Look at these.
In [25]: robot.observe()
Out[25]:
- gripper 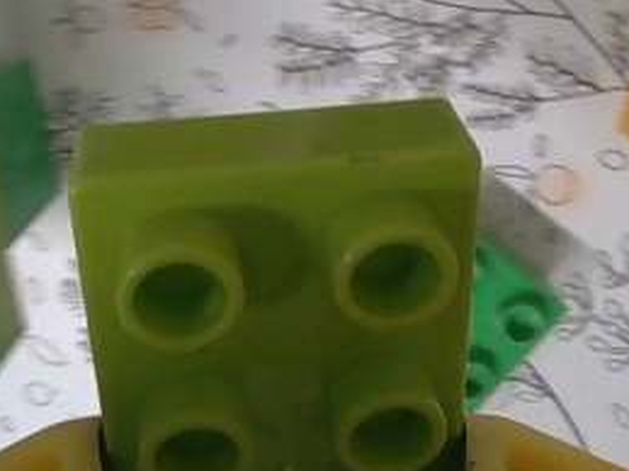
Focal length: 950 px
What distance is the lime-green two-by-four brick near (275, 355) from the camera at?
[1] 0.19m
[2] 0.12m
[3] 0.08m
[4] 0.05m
[3] 0.08m
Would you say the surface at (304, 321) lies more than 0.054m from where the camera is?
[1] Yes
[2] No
[1] Yes
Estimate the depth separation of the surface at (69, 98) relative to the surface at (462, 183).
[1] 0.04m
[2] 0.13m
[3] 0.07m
[2] 0.13m
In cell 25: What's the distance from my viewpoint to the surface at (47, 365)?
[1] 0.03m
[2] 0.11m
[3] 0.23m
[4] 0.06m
[3] 0.23m
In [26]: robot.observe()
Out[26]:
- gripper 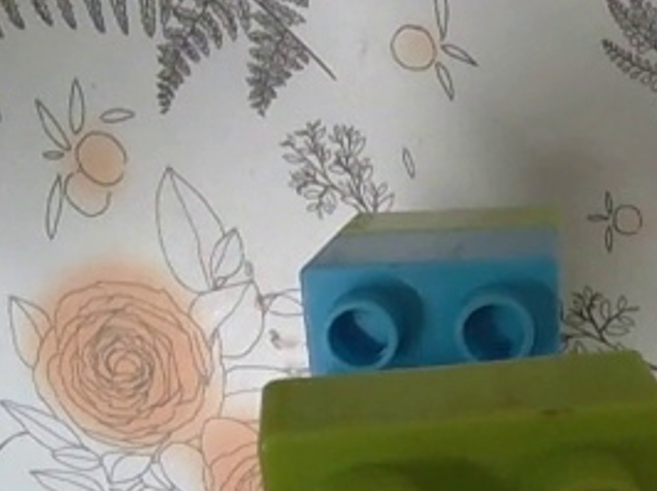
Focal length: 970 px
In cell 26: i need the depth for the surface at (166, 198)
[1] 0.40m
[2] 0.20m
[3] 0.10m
[2] 0.20m
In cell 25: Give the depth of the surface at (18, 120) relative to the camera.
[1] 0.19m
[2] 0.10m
[1] 0.19m
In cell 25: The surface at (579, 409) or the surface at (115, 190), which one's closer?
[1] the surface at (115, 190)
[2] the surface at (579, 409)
[1] the surface at (115, 190)
